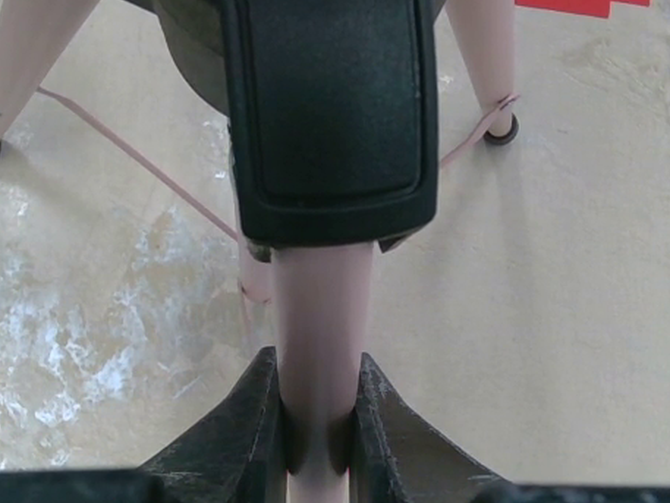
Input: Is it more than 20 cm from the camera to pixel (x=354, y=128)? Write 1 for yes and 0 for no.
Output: 0
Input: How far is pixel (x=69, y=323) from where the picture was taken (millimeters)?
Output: 325 mm
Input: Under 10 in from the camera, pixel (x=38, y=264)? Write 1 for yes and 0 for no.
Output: 0
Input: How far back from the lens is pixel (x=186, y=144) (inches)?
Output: 13.8 in
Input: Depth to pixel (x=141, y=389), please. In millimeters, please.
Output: 323 mm
